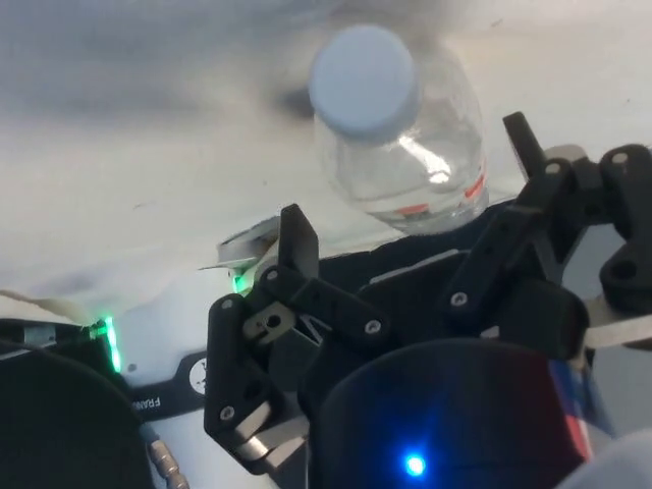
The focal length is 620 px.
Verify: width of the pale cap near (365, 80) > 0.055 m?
No.
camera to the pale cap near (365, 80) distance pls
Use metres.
0.177 m.
